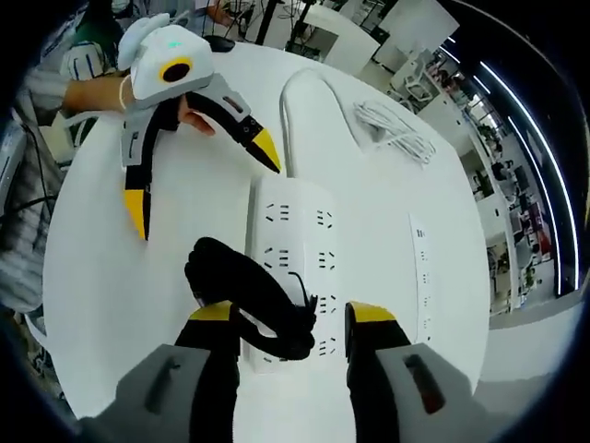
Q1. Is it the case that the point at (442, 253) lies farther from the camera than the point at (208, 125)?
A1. yes

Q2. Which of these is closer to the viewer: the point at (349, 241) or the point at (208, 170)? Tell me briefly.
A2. The point at (208, 170) is the nearer one.

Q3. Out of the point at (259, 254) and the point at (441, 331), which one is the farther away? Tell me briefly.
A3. The point at (441, 331) is the farther one.

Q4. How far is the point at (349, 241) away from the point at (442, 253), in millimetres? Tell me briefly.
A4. ~271 mm

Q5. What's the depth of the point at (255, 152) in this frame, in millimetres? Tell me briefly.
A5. Around 201 mm.

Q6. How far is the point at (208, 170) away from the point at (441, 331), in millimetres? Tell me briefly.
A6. The distance is about 510 mm.

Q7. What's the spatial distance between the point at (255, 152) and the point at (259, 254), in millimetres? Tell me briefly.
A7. I get 108 mm.

